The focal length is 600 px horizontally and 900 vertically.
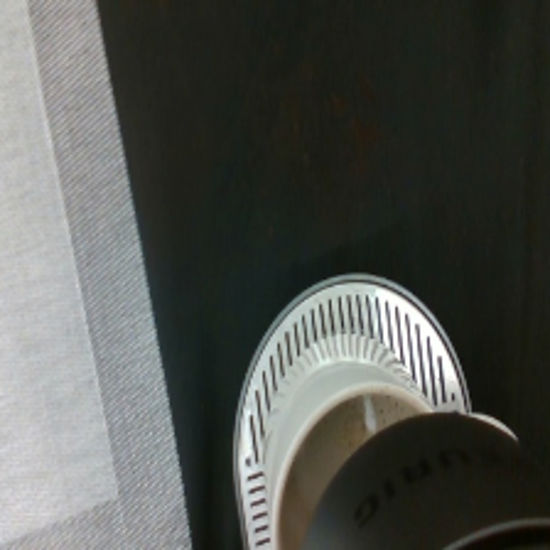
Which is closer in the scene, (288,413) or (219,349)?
(288,413)

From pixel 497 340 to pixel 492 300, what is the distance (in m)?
0.018

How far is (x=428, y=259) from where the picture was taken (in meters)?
0.396

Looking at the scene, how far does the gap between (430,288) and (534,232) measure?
71 millimetres

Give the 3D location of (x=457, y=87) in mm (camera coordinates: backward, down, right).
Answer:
(-390, -81, 112)

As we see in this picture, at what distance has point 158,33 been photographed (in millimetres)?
380

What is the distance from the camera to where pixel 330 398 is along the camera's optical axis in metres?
0.288

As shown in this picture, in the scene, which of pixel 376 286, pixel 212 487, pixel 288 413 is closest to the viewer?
pixel 288 413

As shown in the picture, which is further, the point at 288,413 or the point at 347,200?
the point at 347,200

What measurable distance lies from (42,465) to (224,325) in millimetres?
132

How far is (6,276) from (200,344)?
0.410 feet

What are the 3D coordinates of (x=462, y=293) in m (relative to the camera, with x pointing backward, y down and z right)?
(-0.398, 0.008, 0.118)

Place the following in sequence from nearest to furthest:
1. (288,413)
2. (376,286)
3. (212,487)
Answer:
(288,413), (376,286), (212,487)

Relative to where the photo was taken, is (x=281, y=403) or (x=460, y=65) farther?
(x=460, y=65)

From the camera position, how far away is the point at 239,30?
0.382 m

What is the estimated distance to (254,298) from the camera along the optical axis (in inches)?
15.45

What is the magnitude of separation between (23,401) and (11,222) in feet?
0.252

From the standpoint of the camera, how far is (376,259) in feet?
1.294

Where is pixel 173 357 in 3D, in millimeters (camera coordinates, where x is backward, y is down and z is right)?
(-393, 35, -72)

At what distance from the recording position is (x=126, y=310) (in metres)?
0.390

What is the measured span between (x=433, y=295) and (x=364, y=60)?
11.2 centimetres

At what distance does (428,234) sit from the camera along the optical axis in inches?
15.54

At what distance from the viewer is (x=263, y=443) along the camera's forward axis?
371mm
